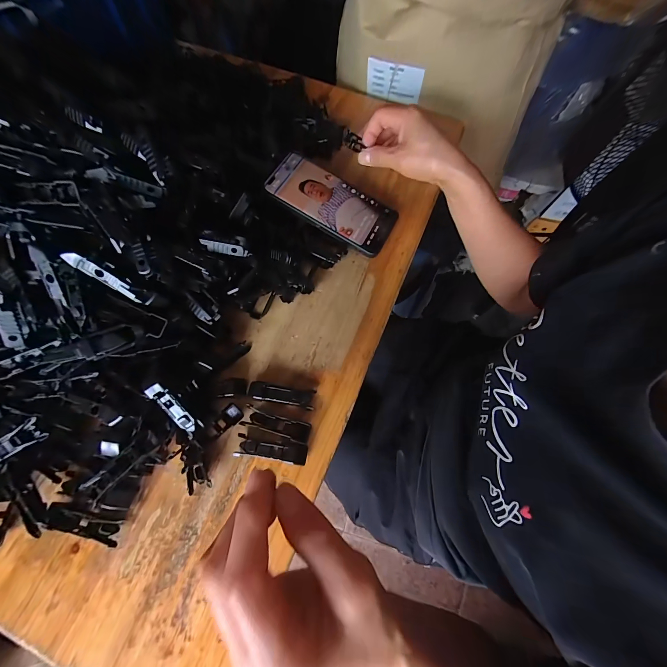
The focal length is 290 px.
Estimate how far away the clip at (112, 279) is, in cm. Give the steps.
Edges: (61, 253), (151, 302)
True size ≈ 8.9 cm
Size in the image = √((151 − 61)² + (302 − 253)²) = 102 px
Depth = focal length × true size ÷ size in the image = 290 × 8.9 ÷ 102 = 25.3 cm
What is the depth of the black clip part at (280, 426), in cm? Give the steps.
Edges: (241, 421), (308, 441)
True size ≈ 6.7 cm
Size in the image = √((308 − 241)² + (441 − 421)²) = 70 px
Depth = focal length × true size ÷ size in the image = 290 × 6.7 ÷ 70 = 27.8 cm
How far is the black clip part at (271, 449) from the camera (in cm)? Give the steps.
Edges: (239, 444), (307, 455)
True size ≈ 6.5 cm
Size in the image = √((307 − 239)² + (455 − 444)²) = 69 px
Depth = focal length × true size ÷ size in the image = 290 × 6.5 ÷ 69 = 27.3 cm
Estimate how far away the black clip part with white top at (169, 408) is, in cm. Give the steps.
Edges: (149, 386), (195, 429)
True size ≈ 5.5 cm
Size in the image = √((195 − 149)² + (429 − 386)²) = 63 px
Depth = focal length × true size ÷ size in the image = 290 × 5.5 ÷ 63 = 25.3 cm
